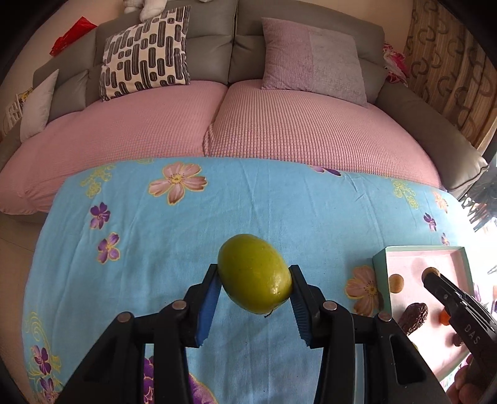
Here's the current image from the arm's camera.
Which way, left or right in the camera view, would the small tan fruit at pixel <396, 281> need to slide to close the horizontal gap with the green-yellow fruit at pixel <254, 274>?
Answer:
left
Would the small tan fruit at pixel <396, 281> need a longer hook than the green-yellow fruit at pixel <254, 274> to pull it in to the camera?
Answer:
yes
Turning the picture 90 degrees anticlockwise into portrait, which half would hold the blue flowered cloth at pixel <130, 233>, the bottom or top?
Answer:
bottom
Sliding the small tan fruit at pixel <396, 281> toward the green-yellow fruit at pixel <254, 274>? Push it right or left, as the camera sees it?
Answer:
left
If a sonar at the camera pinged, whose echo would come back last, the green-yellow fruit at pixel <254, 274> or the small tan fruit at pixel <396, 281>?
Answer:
the small tan fruit
